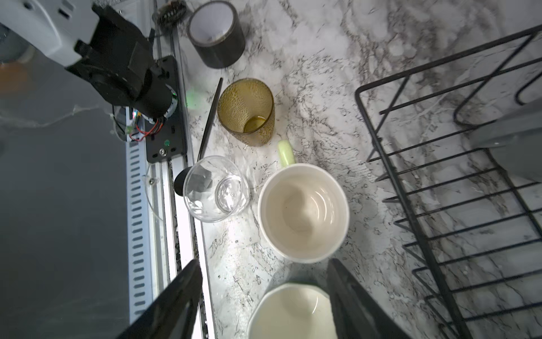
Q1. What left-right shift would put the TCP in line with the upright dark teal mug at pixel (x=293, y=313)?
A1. right by 1.4 inches

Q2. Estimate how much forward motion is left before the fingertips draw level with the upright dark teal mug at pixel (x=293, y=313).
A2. 2.9 inches

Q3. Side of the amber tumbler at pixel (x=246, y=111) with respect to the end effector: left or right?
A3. left

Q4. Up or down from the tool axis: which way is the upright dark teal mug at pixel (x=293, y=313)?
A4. down

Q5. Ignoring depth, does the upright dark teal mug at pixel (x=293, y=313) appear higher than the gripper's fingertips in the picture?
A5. no

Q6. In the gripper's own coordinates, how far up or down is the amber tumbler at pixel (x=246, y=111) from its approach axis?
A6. up by 0.9 inches

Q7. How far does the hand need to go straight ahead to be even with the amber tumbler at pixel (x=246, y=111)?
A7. 9.5 inches

